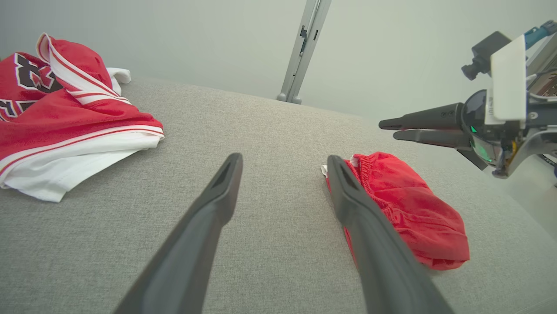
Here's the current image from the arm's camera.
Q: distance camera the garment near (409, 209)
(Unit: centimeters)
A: Depth: 25.6 cm.
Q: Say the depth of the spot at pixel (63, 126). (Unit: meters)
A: The depth is 0.210 m.
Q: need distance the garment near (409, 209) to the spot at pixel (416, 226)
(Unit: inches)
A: 0.8 in
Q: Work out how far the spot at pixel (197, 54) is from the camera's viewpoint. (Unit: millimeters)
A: The spot at pixel (197, 54) sits about 737 mm away.
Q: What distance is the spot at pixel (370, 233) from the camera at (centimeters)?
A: 6.6 cm, roughly.
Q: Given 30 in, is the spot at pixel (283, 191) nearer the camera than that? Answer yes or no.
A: yes
